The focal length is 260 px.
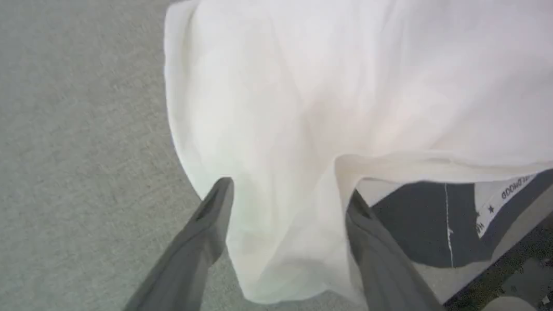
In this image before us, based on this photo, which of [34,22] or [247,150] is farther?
[34,22]

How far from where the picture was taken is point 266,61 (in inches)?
5.50

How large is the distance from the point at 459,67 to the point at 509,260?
0.396 m

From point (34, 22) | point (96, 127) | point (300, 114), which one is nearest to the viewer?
point (300, 114)

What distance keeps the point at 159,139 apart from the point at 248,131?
0.055 meters

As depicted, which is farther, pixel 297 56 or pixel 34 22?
pixel 34 22

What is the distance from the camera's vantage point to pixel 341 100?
0.133 meters

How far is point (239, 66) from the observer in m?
0.141

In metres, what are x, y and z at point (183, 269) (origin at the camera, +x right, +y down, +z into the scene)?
(-0.023, 0.029, 0.067)

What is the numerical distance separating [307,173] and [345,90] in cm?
4.9

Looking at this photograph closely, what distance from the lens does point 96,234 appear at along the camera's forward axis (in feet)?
0.455

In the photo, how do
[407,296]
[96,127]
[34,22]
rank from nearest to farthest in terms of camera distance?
[407,296] → [96,127] → [34,22]

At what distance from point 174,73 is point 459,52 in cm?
17.5

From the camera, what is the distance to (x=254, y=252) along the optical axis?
0.421ft

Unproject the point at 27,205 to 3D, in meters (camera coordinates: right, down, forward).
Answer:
(-0.136, 0.027, 0.143)

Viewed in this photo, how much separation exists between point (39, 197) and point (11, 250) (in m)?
0.030

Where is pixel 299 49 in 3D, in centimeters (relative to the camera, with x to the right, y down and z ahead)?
(1.2, -5.8, 13.8)

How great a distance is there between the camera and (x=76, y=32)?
0.596 ft

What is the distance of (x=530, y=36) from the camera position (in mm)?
155

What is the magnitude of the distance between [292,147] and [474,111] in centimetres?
11.5

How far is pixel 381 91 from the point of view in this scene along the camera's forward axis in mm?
136

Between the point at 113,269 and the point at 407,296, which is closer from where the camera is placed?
the point at 407,296

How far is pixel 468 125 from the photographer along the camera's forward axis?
144mm
